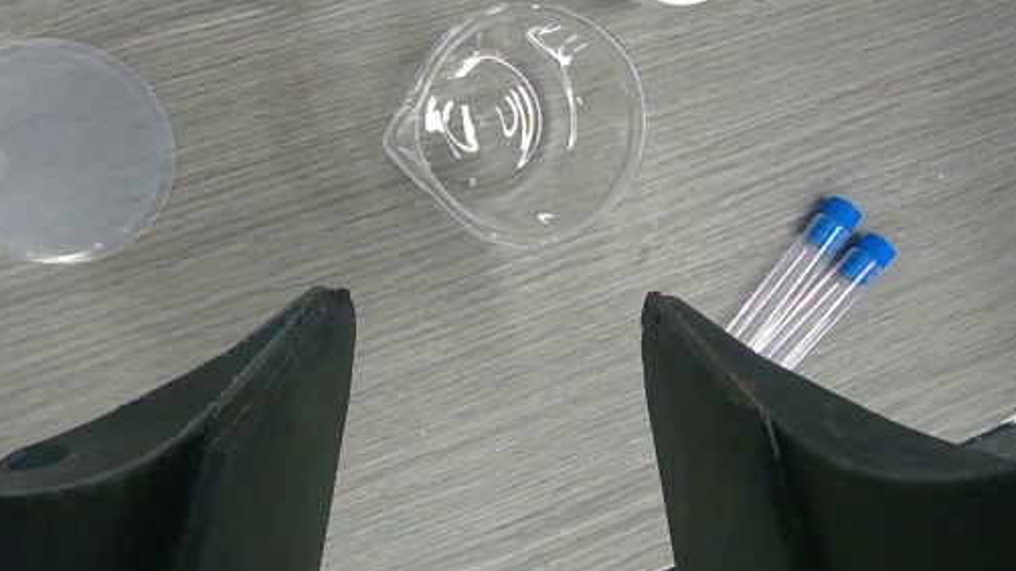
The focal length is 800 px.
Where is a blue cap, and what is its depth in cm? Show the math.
Position in the image: (869, 256)
Endpoints: (850, 279), (884, 240)
Span in the image = √((884 − 850)² + (279 − 240)²) = 52 px
True span ≈ 1.8 cm
Distance = focal length × true span / span in the image = 800 × 1.8 / 52 = 27.7 cm
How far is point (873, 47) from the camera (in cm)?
28.3
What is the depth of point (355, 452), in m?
0.255
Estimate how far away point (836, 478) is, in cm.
6.5
